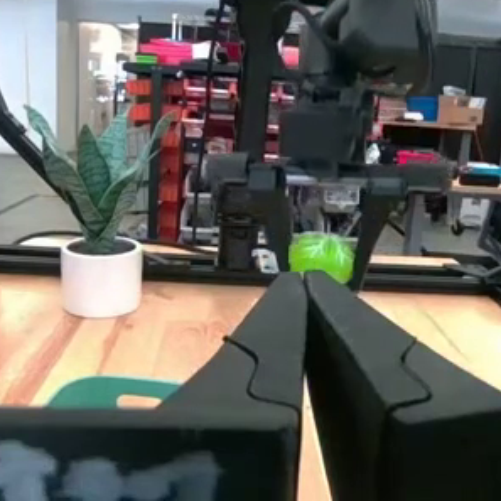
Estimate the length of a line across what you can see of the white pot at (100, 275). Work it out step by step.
Actual span ~ 9.2 cm
Edges: (61, 277), (140, 277)
Span in the image = 140 - 61 = 79 px
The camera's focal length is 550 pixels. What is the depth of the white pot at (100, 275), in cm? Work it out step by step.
Depth = focal length * actual span / span in the image = 550 * 9.2 / 79 = 64.1 cm
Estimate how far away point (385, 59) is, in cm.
34.6
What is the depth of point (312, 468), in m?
0.398
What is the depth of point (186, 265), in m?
0.775
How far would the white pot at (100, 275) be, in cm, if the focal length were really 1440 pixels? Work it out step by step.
Depth = focal length * actual span / span in the image = 1440 * 9.2 / 79 = 167.7 cm
